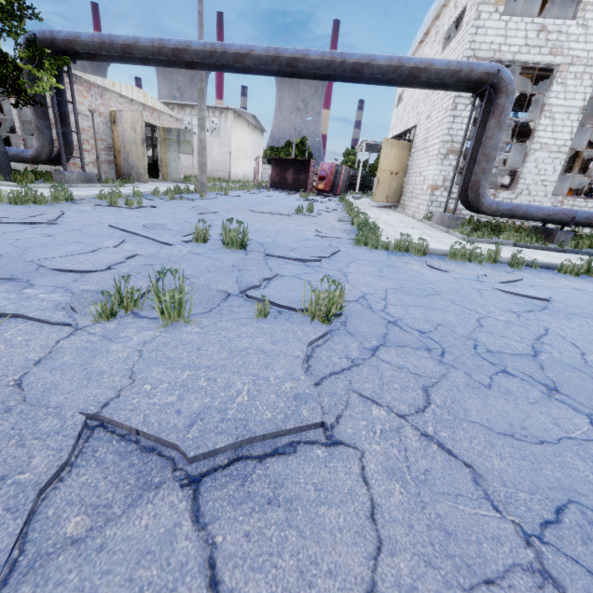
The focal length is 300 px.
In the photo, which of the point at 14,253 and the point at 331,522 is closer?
the point at 331,522

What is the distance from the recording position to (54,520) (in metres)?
1.09

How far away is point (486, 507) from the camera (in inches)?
51.4

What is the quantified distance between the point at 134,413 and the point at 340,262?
4155 mm

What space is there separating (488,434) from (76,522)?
2000mm

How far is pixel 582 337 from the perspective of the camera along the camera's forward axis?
3.19 metres

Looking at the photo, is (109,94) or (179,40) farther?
(109,94)

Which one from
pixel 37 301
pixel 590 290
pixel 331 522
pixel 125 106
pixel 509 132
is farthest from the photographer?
pixel 509 132

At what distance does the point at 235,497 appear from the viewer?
123cm

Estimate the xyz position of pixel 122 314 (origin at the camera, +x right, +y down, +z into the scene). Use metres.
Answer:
(-1.52, 0.16, 2.60)

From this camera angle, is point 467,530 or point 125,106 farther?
point 125,106

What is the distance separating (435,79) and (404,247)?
7.40m

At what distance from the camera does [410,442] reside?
5.26 ft

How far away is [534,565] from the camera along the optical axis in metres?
1.12

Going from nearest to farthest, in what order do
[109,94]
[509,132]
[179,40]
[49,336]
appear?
[49,336], [179,40], [109,94], [509,132]

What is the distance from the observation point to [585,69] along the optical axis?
41.5 ft

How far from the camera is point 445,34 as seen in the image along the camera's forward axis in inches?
634

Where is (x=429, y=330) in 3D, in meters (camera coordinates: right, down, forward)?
(1.31, 0.33, 2.95)

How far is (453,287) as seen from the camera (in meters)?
4.43

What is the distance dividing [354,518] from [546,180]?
1864cm

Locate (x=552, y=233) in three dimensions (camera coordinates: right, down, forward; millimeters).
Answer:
(9564, -2354, 11177)

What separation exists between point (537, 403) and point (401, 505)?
143 cm

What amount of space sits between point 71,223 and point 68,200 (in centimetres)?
361
